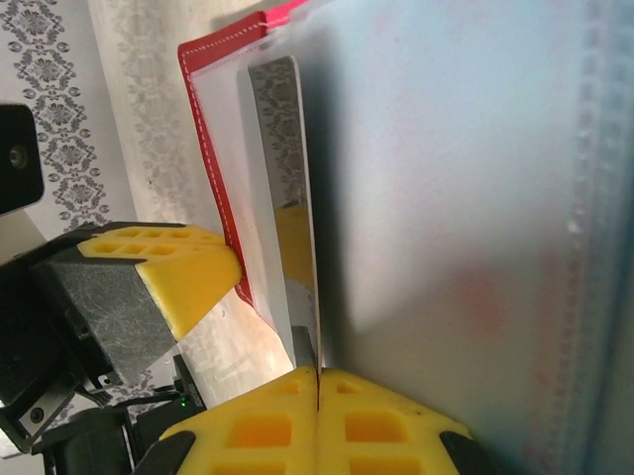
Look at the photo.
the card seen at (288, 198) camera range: 93 mm.
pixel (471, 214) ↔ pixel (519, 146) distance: 13 mm.
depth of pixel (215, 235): 173 mm.
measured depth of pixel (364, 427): 72 mm.
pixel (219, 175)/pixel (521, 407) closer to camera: Pixel (521, 407).
